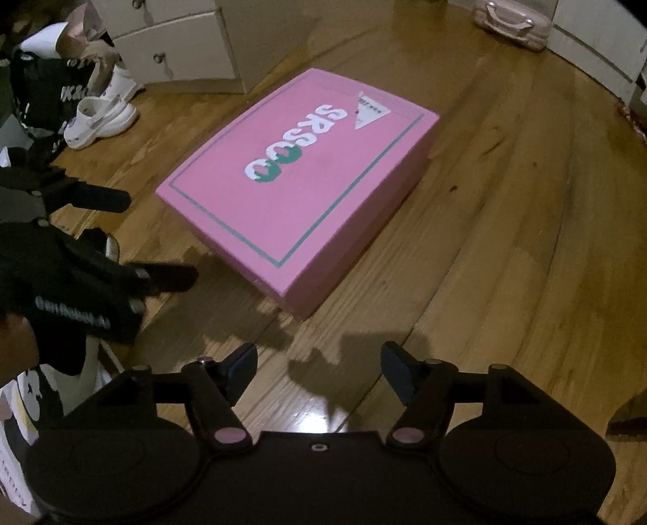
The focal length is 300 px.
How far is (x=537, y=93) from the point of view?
47.5 centimetres

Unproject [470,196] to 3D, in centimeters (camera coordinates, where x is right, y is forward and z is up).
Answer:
(21.5, 37.4, 11.4)

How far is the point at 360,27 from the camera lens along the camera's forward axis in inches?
23.71

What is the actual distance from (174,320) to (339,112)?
1.028ft

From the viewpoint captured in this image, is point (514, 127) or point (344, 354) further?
point (514, 127)

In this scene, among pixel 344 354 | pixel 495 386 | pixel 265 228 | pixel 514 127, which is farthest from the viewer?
pixel 514 127

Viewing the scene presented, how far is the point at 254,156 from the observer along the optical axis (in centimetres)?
28.0

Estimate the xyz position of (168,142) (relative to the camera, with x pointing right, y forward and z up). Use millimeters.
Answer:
(-284, 478, 257)

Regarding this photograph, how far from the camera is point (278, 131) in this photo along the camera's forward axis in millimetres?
293

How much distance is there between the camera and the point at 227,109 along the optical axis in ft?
1.62

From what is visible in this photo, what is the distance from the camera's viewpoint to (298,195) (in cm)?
25.7

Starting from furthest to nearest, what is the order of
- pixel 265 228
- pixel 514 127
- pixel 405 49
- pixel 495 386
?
pixel 405 49 → pixel 514 127 → pixel 265 228 → pixel 495 386

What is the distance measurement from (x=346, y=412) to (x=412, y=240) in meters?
0.21

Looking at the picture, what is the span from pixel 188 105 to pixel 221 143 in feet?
1.17

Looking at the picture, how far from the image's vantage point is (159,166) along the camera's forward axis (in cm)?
45.4

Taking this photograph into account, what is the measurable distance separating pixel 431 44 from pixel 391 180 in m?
0.61

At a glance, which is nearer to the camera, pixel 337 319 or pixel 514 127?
pixel 337 319

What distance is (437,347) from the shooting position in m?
0.30

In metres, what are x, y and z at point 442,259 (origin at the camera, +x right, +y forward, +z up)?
(0.148, 0.337, 0.021)

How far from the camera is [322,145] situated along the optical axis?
27.9 cm

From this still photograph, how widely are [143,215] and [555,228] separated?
0.64m

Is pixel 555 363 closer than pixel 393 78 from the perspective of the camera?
Yes

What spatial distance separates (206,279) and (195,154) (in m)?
0.15
